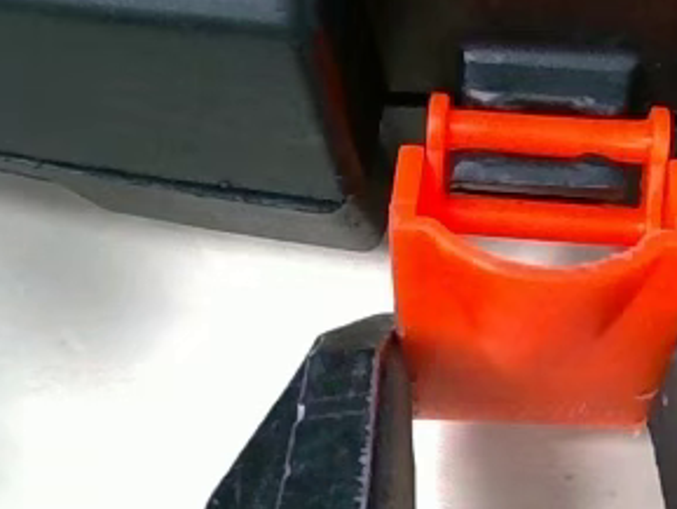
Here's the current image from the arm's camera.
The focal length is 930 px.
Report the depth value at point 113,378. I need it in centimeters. I'd say 11.9cm.
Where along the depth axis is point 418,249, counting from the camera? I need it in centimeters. The camera is 8.4cm from point 418,249.
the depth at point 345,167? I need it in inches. Its depth is about 3.2in.
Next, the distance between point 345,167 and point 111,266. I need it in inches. Straight line: 2.1in.
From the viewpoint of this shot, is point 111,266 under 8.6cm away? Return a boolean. false
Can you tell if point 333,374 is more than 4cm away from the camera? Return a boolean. true
